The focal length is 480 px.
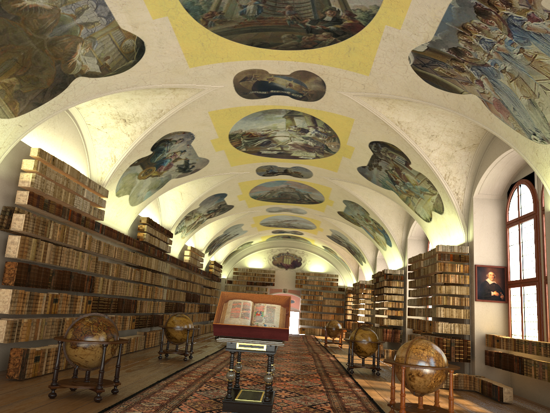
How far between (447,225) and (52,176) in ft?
37.0

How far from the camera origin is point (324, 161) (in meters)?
18.0

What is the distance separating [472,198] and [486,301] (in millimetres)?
2903

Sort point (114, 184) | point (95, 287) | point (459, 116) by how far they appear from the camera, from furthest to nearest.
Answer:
point (114, 184), point (95, 287), point (459, 116)

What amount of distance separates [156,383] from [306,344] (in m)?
16.5

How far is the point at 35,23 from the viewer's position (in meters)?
8.18

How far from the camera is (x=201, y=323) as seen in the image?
3343 centimetres

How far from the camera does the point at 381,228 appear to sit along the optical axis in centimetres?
2219

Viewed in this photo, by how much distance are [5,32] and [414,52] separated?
24.6 feet

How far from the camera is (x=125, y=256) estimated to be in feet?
52.0

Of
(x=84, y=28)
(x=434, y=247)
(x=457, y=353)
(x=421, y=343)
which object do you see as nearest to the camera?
(x=421, y=343)

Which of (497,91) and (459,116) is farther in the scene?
(459,116)

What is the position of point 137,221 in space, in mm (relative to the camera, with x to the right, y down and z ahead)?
(-5406, 227, 18685)

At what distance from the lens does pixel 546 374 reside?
9.66 metres

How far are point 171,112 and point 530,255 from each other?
10104 mm

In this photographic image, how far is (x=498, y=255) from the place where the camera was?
1326cm

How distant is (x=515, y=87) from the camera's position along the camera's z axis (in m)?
8.58

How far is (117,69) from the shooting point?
34.1ft

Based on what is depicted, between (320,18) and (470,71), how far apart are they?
3.08 metres

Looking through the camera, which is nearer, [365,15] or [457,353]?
[365,15]

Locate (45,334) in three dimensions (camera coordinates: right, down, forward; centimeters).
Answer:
(-527, 272, 1094)

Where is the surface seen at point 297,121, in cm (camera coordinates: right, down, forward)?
(71, -292, 1479)

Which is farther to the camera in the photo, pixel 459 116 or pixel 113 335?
pixel 459 116
